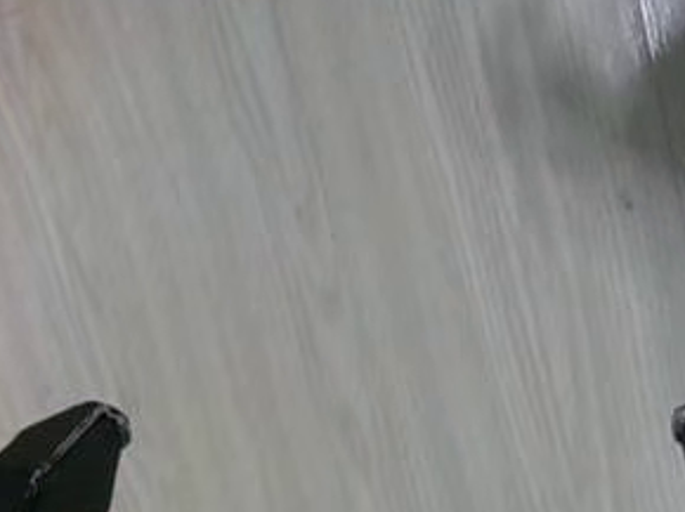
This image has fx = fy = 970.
Prompt: Could you estimate how far the pale wooden floor at column 355, row 248 is from the camera, in cm?
Response: About 55.5 cm.

Prompt: Looking at this photo, what's the depth of the surface at column 124, row 55, in cm?
Response: About 57.6 cm.

Prompt: From this vantage point, how far off is the surface at column 34, row 248, in cm?
Response: The surface at column 34, row 248 sits about 63.8 cm away.

Prompt: Is the surface at column 412, row 451 less than 40 cm away from where the picture was taken? Yes or no?
Response: No

Prompt: Work out how far the surface at column 525, row 53 is from the camera's viewpoint. Answer in cm.
Response: It's about 49.7 cm away.

